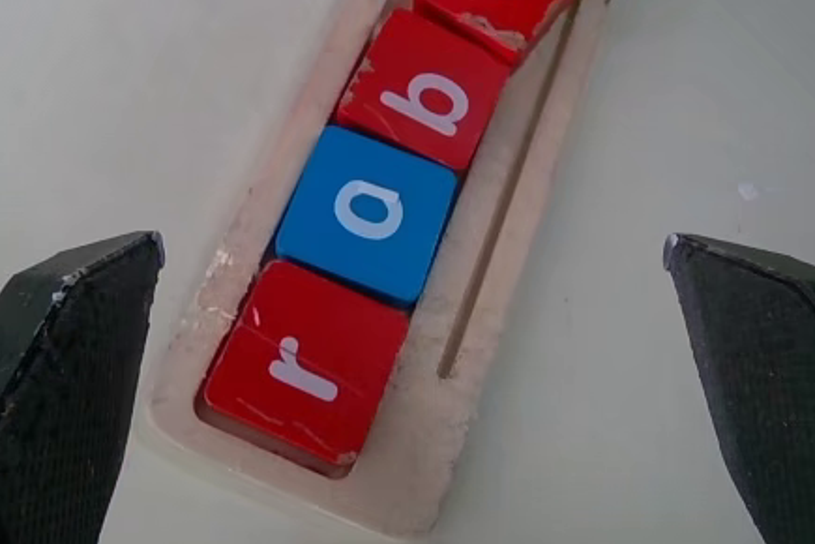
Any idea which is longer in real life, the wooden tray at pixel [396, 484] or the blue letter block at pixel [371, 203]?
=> wooden tray
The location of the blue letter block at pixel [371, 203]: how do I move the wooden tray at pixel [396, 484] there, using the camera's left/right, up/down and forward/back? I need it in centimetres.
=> left: 0.4, up: 5.3 and forward: 1.2
